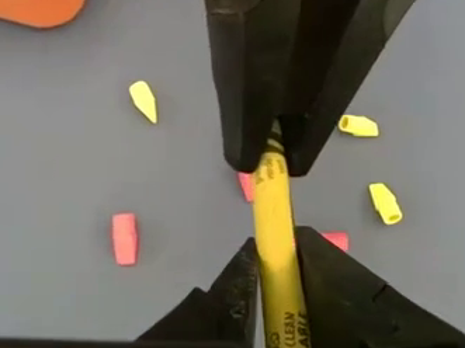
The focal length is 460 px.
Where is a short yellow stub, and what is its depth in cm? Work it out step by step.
Pixel: (387, 206)
Opposite edges: (376, 183), (394, 224)
Span in the image = √((394 − 376)² + (224 − 183)²) = 45 px
Actual span ≈ 2.5 cm
Depth = focal length × actual span ÷ span in the image = 460 × 2.5 ÷ 45 = 25.6 cm
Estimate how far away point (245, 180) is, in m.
0.252
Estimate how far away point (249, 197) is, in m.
0.250
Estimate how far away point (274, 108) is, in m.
0.099
